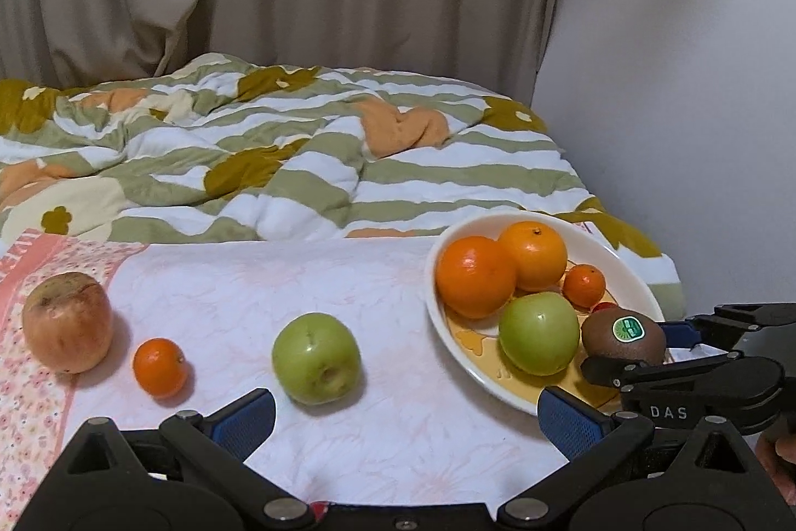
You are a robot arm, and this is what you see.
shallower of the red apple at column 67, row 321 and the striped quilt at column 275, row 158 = red apple
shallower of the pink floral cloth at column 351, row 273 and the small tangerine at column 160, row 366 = small tangerine
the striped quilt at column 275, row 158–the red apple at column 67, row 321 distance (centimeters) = 57.6
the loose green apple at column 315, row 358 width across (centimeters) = 5.0
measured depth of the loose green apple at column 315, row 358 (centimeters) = 21.7
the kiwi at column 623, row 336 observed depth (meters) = 0.233
